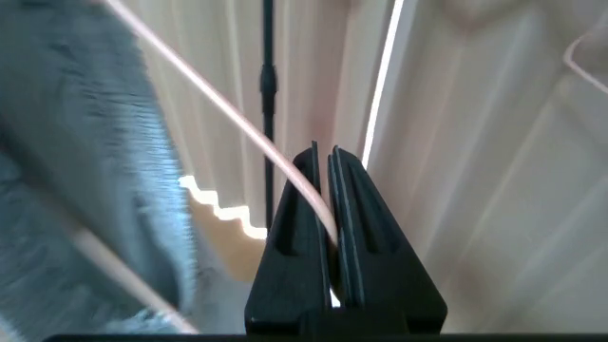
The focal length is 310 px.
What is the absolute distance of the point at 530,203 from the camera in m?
0.57

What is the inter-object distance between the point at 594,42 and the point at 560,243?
1.255ft

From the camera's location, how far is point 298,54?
653 millimetres

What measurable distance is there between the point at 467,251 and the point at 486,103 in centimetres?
37.9

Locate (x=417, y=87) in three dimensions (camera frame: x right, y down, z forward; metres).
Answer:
(0.211, -0.156, 0.553)

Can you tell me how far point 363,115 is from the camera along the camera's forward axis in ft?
2.03

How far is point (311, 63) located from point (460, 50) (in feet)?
0.96

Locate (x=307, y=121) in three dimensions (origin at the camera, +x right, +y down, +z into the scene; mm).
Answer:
(12, -127, 747)

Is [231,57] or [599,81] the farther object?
[231,57]

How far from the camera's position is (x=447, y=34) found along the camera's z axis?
47.7 centimetres

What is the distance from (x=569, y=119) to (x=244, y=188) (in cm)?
85.6

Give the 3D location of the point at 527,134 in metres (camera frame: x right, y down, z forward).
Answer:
(0.377, -0.065, 0.501)

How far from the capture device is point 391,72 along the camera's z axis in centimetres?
55.3

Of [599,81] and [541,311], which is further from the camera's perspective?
[541,311]

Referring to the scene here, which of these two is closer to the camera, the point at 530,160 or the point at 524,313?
the point at 530,160

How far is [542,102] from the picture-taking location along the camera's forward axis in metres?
0.46

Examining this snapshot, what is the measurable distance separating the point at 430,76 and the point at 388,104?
0.10m

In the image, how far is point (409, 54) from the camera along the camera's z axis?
1.727 ft

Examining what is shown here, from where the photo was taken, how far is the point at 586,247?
0.56m

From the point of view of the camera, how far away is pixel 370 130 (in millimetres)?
644

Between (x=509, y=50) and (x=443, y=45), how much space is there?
0.311 ft
